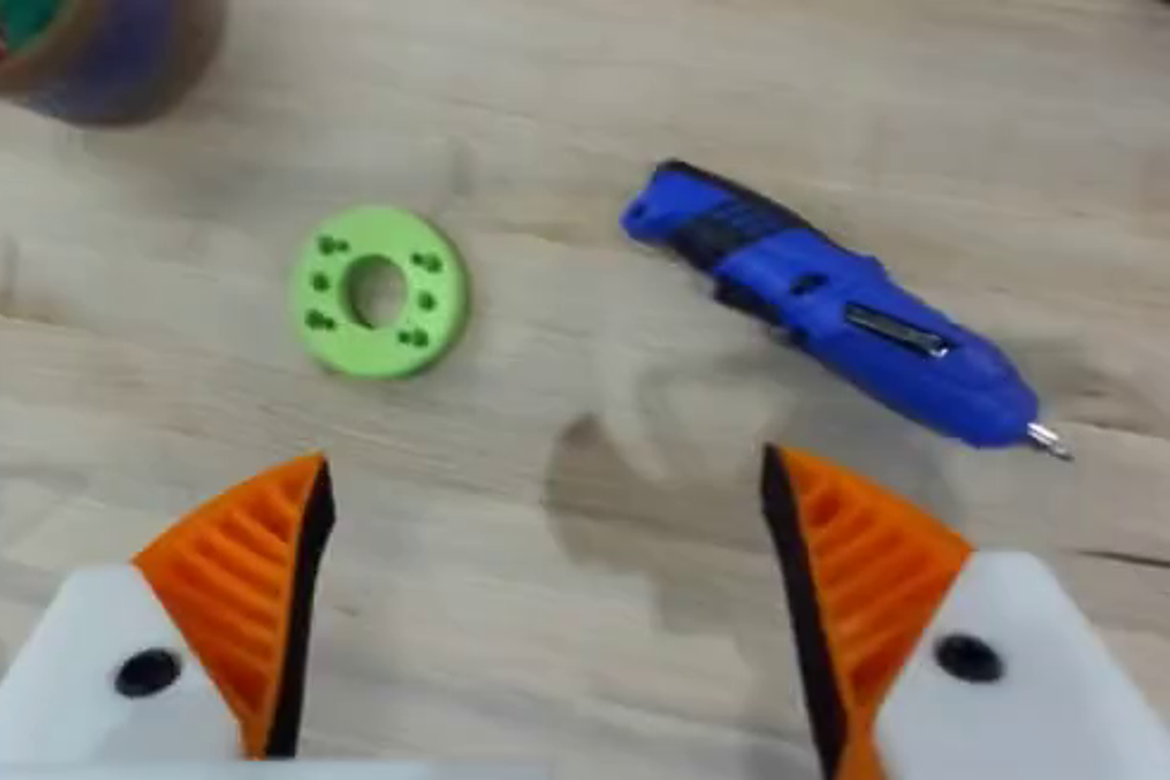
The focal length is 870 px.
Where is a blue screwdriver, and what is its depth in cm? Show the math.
Pixel: (795, 281)
Endpoints: (647, 187), (1069, 449)
Size in pixels = √((1069 − 647)² + (449 − 187)²) = 497 px
Physical size ≈ 23.7 cm
Distance = focal length × physical size / size in pixels = 870 × 23.7 / 497 = 41.5 cm
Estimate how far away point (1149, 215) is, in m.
0.409
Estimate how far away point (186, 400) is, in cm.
48.1
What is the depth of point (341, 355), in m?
0.446
